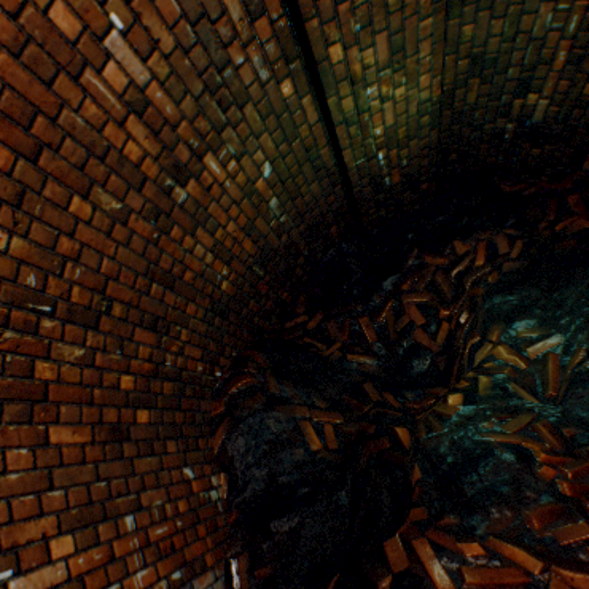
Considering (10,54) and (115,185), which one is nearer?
(10,54)

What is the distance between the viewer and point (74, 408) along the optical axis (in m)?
2.41

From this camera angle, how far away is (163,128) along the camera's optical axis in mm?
2735

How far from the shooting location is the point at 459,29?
3.37 m

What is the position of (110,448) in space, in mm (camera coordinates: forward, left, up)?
(2597, 926, -797)

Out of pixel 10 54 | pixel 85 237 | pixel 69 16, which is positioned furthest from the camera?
pixel 85 237

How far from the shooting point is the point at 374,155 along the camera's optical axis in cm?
417

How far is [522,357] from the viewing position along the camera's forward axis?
12.1 feet

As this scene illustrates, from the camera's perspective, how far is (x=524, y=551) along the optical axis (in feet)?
7.05

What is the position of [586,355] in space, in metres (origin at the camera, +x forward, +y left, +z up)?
(3.30, -2.00, -0.43)

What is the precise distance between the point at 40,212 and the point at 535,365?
3239 millimetres

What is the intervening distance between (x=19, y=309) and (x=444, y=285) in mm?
3657

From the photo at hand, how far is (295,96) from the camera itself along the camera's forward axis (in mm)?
3360

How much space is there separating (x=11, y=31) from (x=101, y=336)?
4.35 feet

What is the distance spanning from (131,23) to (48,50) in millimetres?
393

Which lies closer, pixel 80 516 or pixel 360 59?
pixel 80 516

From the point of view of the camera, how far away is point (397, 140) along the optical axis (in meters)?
4.10

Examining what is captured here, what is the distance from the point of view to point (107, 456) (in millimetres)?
2554

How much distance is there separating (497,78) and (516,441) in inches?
103

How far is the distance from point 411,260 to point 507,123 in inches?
58.4

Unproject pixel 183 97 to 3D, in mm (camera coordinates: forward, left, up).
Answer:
(2745, 537, 958)

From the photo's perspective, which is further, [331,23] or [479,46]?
[479,46]

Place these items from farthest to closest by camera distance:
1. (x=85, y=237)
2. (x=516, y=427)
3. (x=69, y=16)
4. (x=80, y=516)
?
(x=516, y=427)
(x=85, y=237)
(x=80, y=516)
(x=69, y=16)
